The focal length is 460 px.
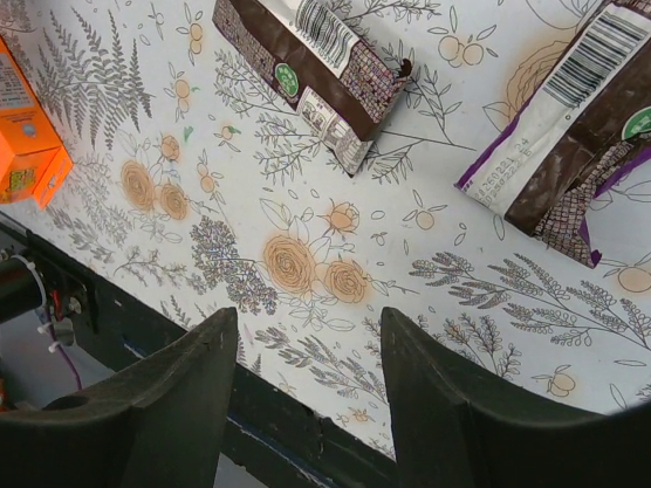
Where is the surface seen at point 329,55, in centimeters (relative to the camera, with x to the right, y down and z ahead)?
(0.2, -8.3, 20.4)

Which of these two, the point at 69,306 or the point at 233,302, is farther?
the point at 69,306

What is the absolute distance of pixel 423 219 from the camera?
226mm

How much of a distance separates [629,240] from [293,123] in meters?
0.165

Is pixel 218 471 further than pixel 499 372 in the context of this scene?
Yes

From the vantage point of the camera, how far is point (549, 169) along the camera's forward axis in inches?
6.44

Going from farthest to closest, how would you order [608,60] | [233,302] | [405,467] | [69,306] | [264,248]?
[69,306]
[233,302]
[264,248]
[608,60]
[405,467]

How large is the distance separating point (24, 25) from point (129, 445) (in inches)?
16.48

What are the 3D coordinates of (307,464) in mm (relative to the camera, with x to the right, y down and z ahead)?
(-14, 173, 355)

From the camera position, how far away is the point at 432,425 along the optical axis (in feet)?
0.271

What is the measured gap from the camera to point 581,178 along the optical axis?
0.160m

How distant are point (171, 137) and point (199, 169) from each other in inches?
1.19

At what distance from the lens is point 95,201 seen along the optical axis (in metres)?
0.393

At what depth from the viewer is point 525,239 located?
0.665 feet

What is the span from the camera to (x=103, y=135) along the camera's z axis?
0.351 meters

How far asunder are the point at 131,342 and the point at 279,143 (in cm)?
29.7

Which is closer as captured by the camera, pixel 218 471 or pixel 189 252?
pixel 189 252

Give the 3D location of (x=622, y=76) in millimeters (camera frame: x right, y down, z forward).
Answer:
(92, -52, 145)

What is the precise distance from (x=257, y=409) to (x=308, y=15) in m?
0.293

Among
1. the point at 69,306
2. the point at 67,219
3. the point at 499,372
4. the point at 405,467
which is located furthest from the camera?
the point at 69,306

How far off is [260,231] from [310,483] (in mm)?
212

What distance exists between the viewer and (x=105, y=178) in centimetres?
37.0

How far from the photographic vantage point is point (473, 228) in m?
0.214
